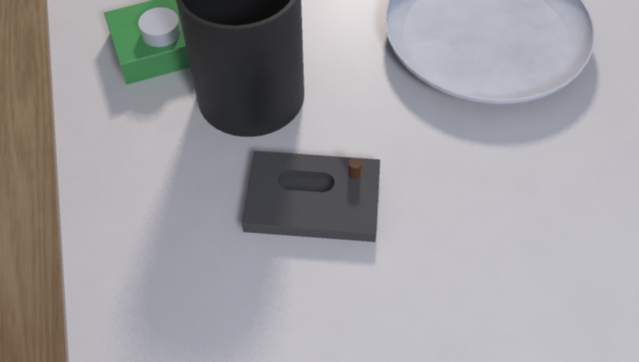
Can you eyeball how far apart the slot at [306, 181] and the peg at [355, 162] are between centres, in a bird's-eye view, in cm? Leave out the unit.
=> 3.4
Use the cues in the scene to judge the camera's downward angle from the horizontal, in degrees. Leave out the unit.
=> 55
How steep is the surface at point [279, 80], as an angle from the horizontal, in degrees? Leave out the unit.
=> 90
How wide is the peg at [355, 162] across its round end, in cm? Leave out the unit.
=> 0.9
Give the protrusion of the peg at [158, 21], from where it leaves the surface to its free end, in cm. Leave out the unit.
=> 1.3
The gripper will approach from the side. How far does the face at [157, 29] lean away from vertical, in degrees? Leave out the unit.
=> 90
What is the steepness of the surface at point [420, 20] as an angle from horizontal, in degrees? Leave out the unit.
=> 0
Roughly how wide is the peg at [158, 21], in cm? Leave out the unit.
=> 3.1
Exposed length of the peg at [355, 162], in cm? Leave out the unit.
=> 1.4
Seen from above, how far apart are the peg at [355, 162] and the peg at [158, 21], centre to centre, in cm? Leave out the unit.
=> 19.7
